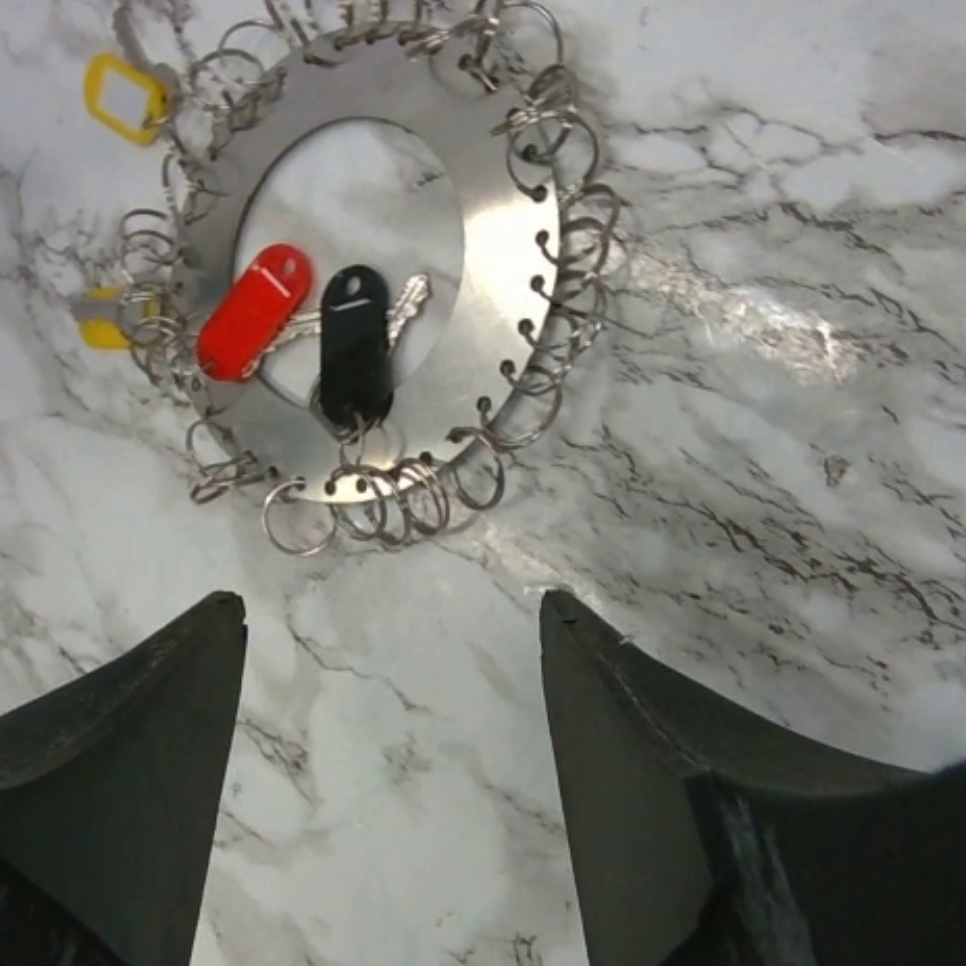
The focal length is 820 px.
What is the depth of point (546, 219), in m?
0.208
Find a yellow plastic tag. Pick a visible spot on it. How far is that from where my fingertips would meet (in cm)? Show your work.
Where the fingertips would meet: pixel (388, 610), depth ≈ 14.9 cm
Yellow plastic tag: pixel (121, 96), depth ≈ 29.2 cm
Forward = object depth - fingertip depth = 29.2 - 14.9 = 14.3 cm
Right of the fingertips ≈ -10.2 cm
Down from the fingertips ≈ -16.5 cm
Distance = √(forward² + right² + down²) = √(14.3² + (-10.2)² + (-16.5)²) = 24.1 cm
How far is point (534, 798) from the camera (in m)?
0.219
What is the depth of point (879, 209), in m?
0.173
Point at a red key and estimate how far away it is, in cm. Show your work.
Position in the image: (271, 290)
Edge pixels: (208, 375), (298, 251)
Span in pixels = √((298 - 208)² + (375 - 251)²) = 153 px
Physical span ≈ 4.9 cm
Distance from the camera = focal length × physical span / span in pixels = 820 × 4.9 / 153 = 26.3 cm
